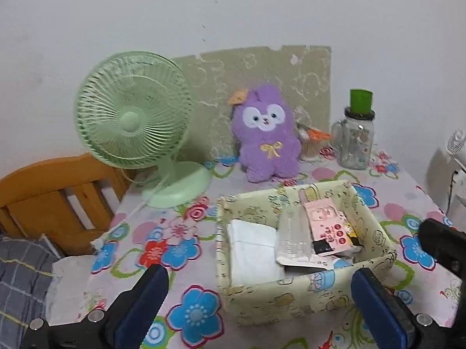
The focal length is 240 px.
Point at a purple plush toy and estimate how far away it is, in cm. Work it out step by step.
Location: (263, 120)
Endpoints: (239, 140), (294, 126)
Size in the image = √((294 - 239)² + (140 - 126)²) = 57 px
Real size ≈ 12.7 cm
Distance from the camera = focal length · real size / size in the image = 240 · 12.7 / 57 = 53.5 cm
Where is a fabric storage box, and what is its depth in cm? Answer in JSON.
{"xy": [291, 297], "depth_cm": 22.3}
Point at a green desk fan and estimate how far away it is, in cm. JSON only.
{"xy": [135, 101], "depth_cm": 31.3}
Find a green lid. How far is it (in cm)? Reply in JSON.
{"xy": [360, 98], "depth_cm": 45.1}
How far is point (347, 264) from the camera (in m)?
0.274
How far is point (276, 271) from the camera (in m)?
0.259
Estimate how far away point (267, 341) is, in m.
0.261
